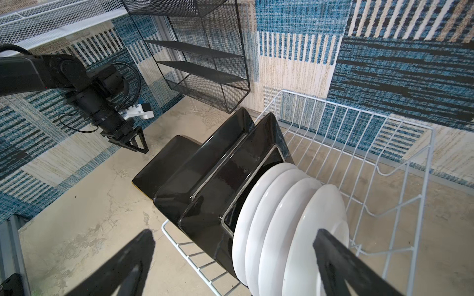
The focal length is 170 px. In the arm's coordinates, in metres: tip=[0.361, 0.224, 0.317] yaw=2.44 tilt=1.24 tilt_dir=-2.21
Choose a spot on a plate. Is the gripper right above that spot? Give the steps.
Plate: at (242, 227)
Going straight down, the gripper lands at: (253, 281)
Gap right in the picture ≈ -0.009 m
Gap up in the picture ≈ 0.050 m
Picture right, in the arm's axes = (cos(yaw), sin(yaw)) = (cos(2.44), sin(2.44)) = (-0.764, 0.645)
Picture up, in the arm's axes = (-sin(yaw), cos(yaw)) = (-0.645, -0.764)
Move = gap right * picture right + gap up * picture up = -0.009 * (-0.764, 0.645) + 0.050 * (-0.645, -0.764) = (-0.025, -0.044) m
Target = tip + move = (0.361, 0.224) + (-0.025, -0.044) = (0.336, 0.180) m
Length of the move = sqrt((-0.025)^2 + (-0.044)^2) = 0.051 m
Lined up (within 0.02 m)? 0.051 >= 0.02, so no
